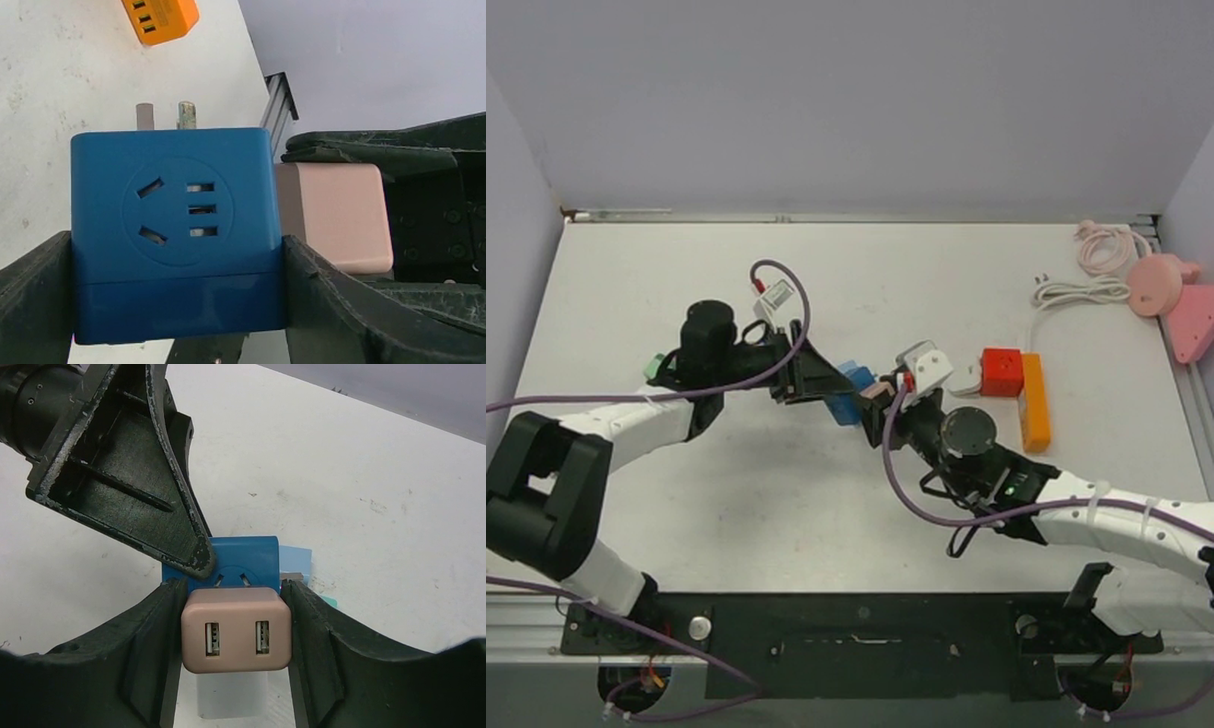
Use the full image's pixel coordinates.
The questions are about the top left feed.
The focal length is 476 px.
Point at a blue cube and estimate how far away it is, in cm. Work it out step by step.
Pixel: (176, 232)
Endpoints: (171, 130), (180, 337)
Span in the image = sqrt((180 - 171)**2 + (337 - 130)**2) = 207 px
Physical span ~ 5.5 cm
Depth = focal length * physical span / span in the image = 476 * 5.5 / 207 = 12.6 cm
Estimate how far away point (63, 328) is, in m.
0.126
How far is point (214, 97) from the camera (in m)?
0.552
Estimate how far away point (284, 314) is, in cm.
12.7
